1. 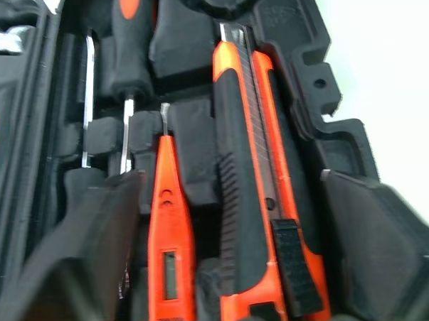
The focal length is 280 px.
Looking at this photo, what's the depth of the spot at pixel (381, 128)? 12.9 cm
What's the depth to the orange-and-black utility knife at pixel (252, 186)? 10.0 cm
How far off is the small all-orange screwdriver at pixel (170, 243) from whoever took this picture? 10.7 cm
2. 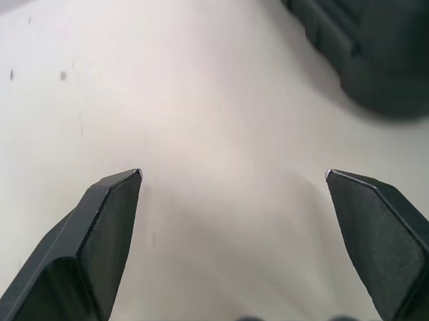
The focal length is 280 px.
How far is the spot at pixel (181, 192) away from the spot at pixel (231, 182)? 2.2 cm
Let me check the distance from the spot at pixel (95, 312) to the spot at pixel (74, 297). 0.8 cm
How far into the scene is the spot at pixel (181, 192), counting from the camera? 11.8 cm
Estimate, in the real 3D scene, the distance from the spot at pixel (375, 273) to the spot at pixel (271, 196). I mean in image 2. 4.9 cm
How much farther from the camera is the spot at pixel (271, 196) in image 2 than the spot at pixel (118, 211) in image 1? 4.2 cm
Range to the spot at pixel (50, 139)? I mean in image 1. 14.0 cm
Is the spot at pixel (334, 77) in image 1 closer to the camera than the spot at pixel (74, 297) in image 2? no
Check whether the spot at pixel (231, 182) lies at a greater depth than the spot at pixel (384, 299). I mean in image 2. yes
